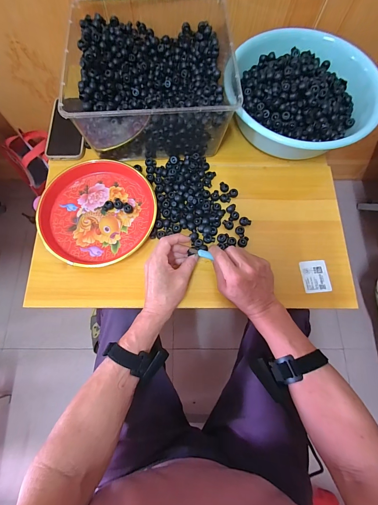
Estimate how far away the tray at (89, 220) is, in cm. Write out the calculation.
Opposite edges: (36, 213), (156, 213)
Physical size ≈ 23.7 cm
Size in the image = 156 − 36 = 120 px
Focal length ≈ 260 px
Depth = focal length × physical size / size in the image = 260 × 23.7 / 120 = 51.4 cm
